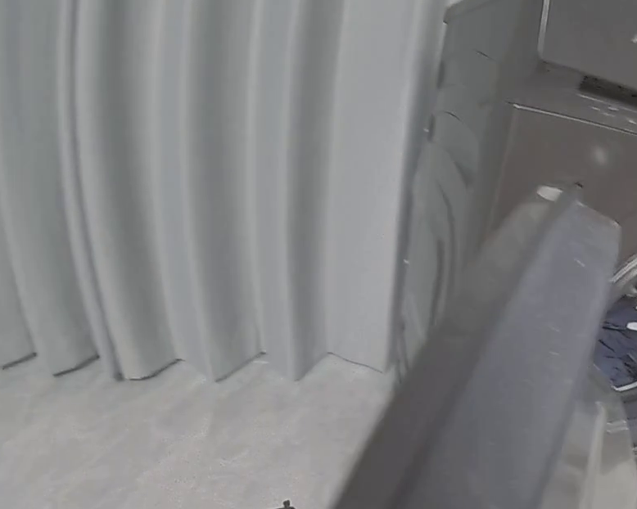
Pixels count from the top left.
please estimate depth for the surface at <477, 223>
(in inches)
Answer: Roughly 14.7 in.
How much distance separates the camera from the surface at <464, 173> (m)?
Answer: 0.433 m.
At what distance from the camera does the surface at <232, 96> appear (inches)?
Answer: About 33.4 in.
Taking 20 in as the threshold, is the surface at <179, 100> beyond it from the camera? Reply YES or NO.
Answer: YES
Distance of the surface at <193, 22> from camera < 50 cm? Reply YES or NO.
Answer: NO
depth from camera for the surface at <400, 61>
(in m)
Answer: Close to 0.766 m.
